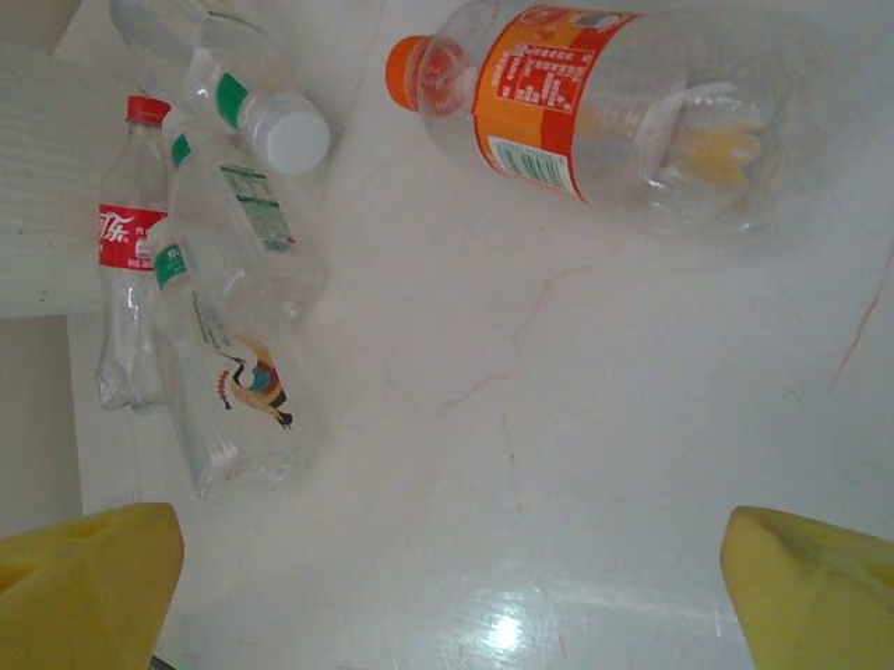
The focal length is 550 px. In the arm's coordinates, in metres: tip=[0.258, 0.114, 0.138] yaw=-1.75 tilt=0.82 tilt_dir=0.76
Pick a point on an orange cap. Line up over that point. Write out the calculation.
Orange cap: pixel (401, 66)
Spot straight below the gripper: (692, 427)
Error right in the image ≈ -0.100 m
Error up in the image ≈ 0.139 m
Image right, in the arm's axes = (cos(yaw), sin(yaw)) = (cos(-1.75), sin(-1.75)) = (-0.178, -0.984)
Image up, in the arm's axes = (-sin(yaw), cos(yaw)) = (0.984, -0.178)
Move = error right × image right + error up × image up = -0.100 × (-0.178, -0.984) + 0.139 × (0.984, -0.178) = (0.155, 0.074) m
Target = tip + move = (0.258, 0.114) + (0.155, 0.074) = (0.413, 0.188) m
Distance to move = √(0.155² + 0.074²) = 0.172 m
Lined up already (within 0.02 m)? 0.172 ≥ 0.02, so no
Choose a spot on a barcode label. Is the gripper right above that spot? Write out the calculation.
Barcode label: pixel (535, 164)
Spot straight below the gripper: (692, 427)
Error right in the image ≈ -0.033 m
Error up in the image ≈ 0.086 m
Image right, in the arm's axes = (cos(yaw), sin(yaw)) = (cos(-1.75), sin(-1.75)) = (-0.178, -0.984)
Image up, in the arm's axes = (-sin(yaw), cos(yaw)) = (0.984, -0.178)
Move = error right × image right + error up × image up = -0.033 × (-0.178, -0.984) + 0.086 × (0.984, -0.178) = (0.090, 0.017) m
Target = tip + move = (0.258, 0.114) + (0.090, 0.017) = (0.348, 0.131) m
Distance to move = √(0.090² + 0.017²) = 0.092 m
Lined up (within 0.02 m)? 0.092 ≥ 0.02, so no
